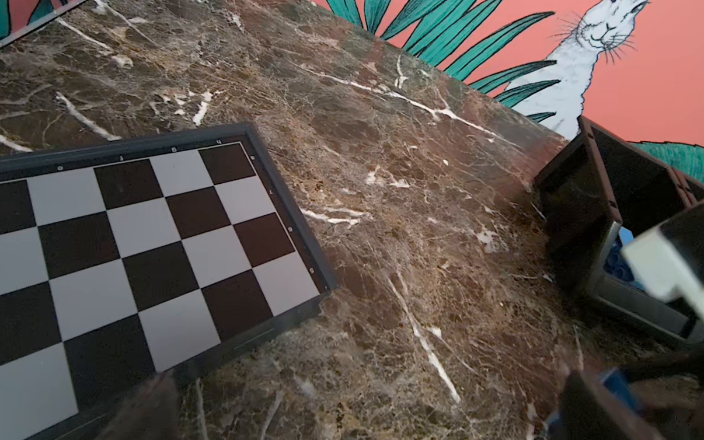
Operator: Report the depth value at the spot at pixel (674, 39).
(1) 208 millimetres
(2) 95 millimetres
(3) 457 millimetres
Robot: (3) 457 millimetres
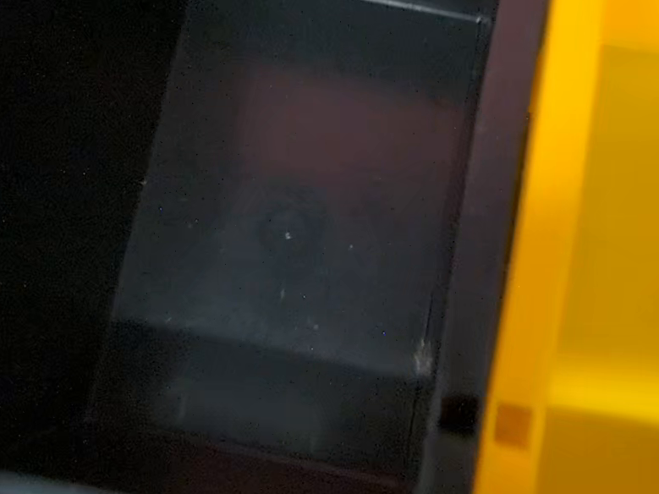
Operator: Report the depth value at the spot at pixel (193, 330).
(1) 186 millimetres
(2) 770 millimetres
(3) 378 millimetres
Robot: (1) 186 millimetres
